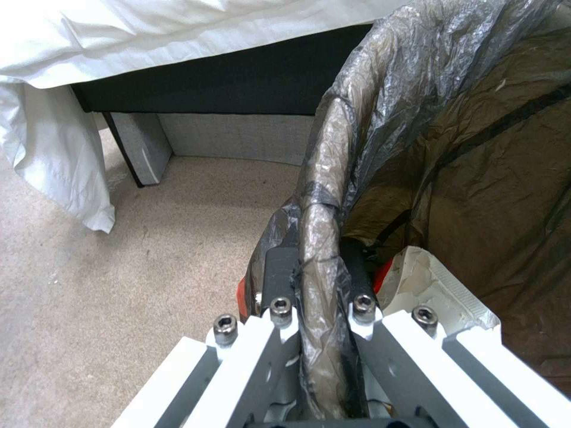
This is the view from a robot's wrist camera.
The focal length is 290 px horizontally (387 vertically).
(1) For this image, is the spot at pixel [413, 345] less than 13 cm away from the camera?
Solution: yes
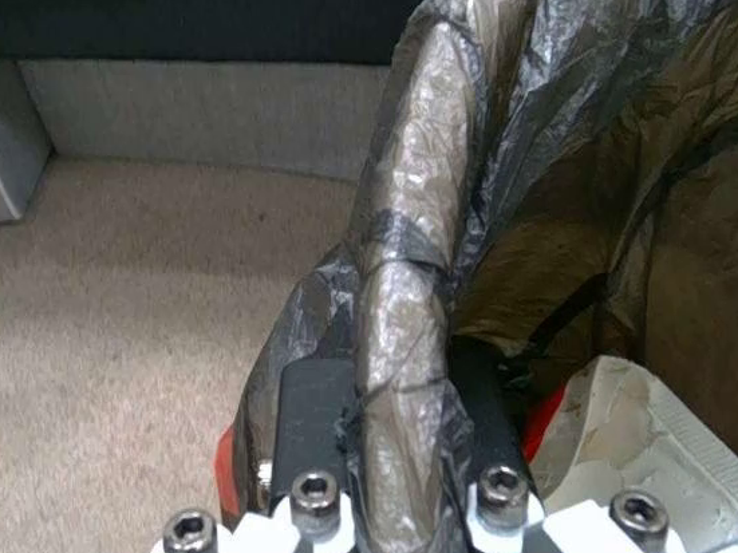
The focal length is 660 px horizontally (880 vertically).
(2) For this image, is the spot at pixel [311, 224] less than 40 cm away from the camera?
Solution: no
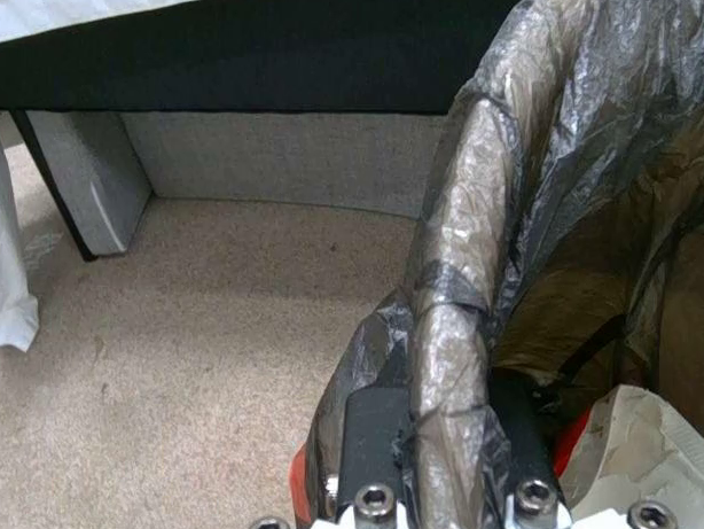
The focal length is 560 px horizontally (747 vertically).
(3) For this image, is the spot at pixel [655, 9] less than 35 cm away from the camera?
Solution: yes
